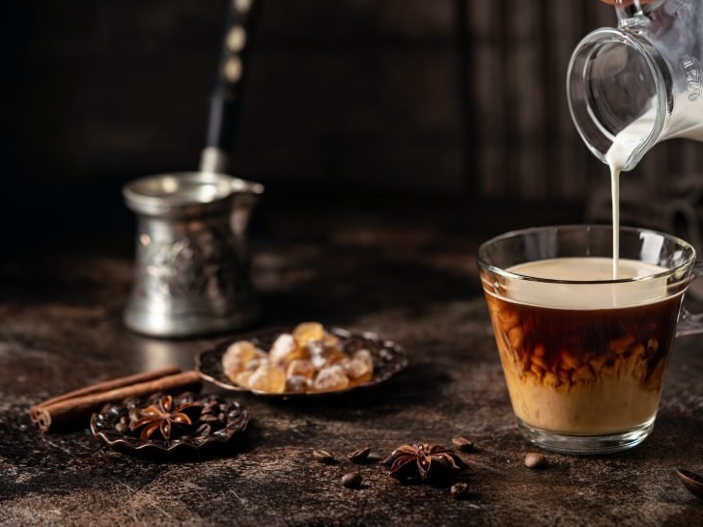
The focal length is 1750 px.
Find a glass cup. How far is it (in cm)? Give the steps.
Position in the image: (591, 327)
Edges: (538, 444), (638, 229)
Size in the image = sqrt((638 - 538)^2 + (444 - 229)^2) = 237 px
True size: about 9.4 cm
Distance = focal length * true size / size in the image = 1750 * 9.4 / 237 = 69.4 cm
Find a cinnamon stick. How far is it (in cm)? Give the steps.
Position in the image: (110, 394)
Edges: (31, 417), (199, 374)
Size in the image = sqrt((199 - 31)^2 + (417 - 374)^2) = 173 px
True size: about 7.4 cm
Distance = focal length * true size / size in the image = 1750 * 7.4 / 173 = 74.9 cm
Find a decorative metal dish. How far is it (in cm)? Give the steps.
Position in the image: (349, 344)
Edges: (194, 363), (406, 357)
Size in the image = sqrt((406 - 194)^2 + (363 - 357)^2) = 212 px
True size: about 9.6 cm
Distance = focal length * true size / size in the image = 1750 * 9.6 / 212 = 79.2 cm
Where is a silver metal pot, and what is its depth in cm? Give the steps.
Position in the image: (191, 253)
Edges: (187, 334), (195, 172)
Size in the image = sqrt((195 - 187)^2 + (334 - 172)^2) = 162 px
True size: about 8.0 cm
Distance = focal length * true size / size in the image = 1750 * 8.0 / 162 = 86.4 cm
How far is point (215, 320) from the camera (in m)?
0.860
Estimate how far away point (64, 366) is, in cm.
81.6
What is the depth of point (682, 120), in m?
0.704
